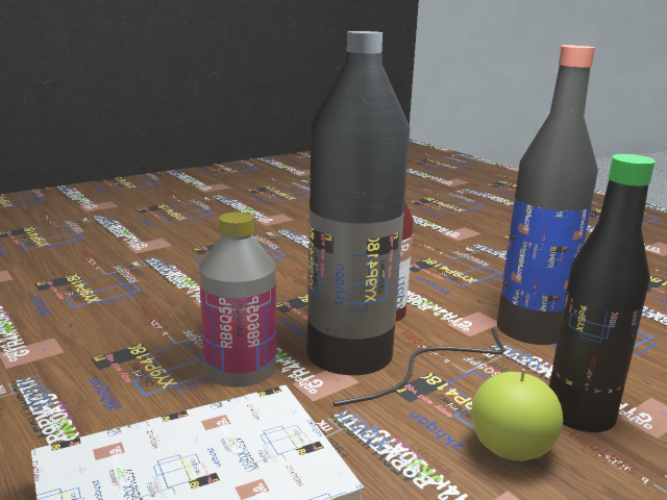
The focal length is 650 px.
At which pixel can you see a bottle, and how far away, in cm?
(604,303), 50.7 cm

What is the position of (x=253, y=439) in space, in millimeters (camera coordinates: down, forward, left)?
(140, 478, 59)

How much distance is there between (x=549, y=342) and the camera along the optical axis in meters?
0.686

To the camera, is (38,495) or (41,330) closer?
(38,495)

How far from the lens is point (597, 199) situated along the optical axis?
3.918 ft

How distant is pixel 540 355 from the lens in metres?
0.666

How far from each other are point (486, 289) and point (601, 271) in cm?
31.2

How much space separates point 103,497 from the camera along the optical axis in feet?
1.374

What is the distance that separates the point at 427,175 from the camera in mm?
1313

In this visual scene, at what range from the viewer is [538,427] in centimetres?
48.1

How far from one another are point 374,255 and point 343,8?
0.995 meters

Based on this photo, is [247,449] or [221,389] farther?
[221,389]

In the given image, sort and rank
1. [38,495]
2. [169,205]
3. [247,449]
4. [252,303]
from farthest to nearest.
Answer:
[169,205]
[252,303]
[247,449]
[38,495]

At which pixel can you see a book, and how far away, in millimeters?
(202, 456), 458 millimeters

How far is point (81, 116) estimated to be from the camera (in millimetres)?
1151

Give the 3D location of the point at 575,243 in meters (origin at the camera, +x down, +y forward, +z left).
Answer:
(-0.007, 0.648, -0.243)

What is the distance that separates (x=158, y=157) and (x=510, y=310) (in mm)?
819

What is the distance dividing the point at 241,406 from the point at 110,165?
0.827 metres

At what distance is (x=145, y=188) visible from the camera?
1170 mm
